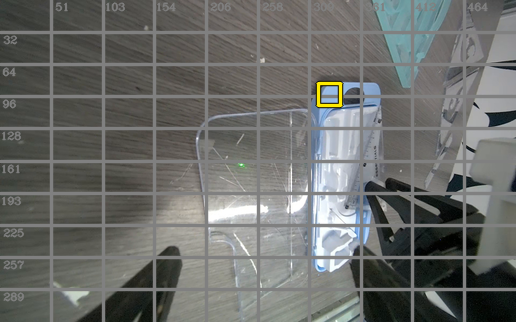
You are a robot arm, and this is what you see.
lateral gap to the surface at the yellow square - 6cm right
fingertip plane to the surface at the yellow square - 10cm
